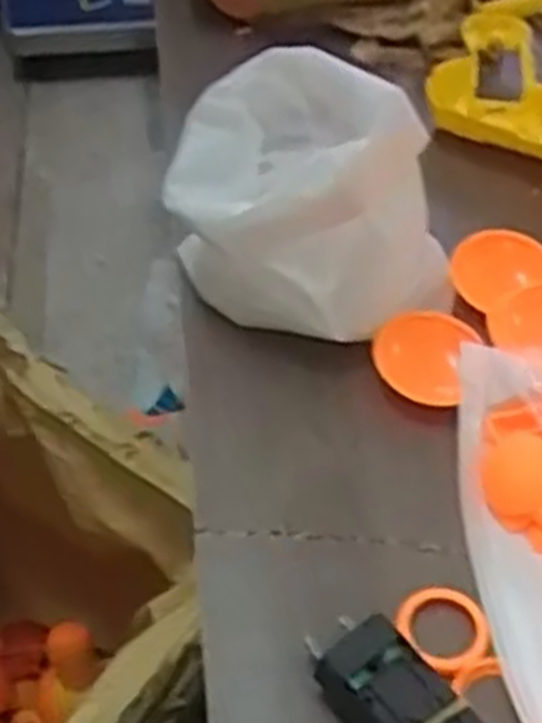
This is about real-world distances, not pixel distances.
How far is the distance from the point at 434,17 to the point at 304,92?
0.195 m

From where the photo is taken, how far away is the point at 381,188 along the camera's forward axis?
1.532ft

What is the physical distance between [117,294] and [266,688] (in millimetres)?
1269

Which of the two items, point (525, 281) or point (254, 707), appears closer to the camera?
point (254, 707)

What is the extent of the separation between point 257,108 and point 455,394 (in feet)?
0.593

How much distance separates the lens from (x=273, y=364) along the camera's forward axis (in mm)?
508

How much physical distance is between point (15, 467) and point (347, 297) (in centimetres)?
52.1

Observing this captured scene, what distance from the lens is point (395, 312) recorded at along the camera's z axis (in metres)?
0.510

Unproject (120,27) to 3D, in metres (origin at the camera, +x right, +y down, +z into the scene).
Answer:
(-0.266, -0.591, 1.878)

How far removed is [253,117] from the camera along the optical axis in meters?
0.529

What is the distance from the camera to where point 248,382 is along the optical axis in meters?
0.504

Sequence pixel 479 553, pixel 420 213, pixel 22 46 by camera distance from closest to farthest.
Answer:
pixel 479 553 < pixel 420 213 < pixel 22 46

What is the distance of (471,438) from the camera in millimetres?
471

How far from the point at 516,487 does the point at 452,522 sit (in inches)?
1.23

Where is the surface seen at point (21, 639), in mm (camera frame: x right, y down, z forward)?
(-247, 275, 1066)

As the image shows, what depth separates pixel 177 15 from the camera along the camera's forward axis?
0.715 meters

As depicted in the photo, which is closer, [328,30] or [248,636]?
[248,636]

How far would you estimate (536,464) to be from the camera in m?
0.446

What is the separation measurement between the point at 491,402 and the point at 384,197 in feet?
0.344

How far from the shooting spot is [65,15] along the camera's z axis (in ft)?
6.157

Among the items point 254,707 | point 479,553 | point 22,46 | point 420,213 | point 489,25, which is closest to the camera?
point 254,707

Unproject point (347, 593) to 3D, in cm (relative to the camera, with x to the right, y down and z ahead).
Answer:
(3.1, 9.3, 42.1)
